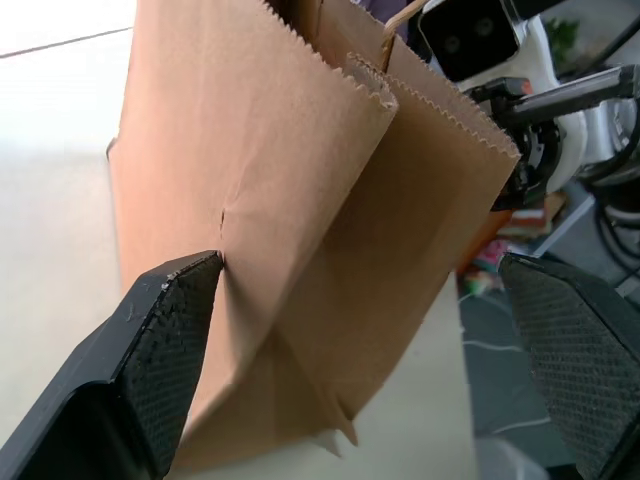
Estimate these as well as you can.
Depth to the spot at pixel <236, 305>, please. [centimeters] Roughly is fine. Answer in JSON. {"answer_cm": 9}
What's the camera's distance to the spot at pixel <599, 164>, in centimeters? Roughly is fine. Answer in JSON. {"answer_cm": 25}
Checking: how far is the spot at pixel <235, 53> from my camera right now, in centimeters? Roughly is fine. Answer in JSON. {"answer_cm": 9}
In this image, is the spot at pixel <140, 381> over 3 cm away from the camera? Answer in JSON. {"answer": true}
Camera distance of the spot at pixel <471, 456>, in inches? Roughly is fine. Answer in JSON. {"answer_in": 8}
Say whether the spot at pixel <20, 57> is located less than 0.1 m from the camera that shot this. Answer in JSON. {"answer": false}
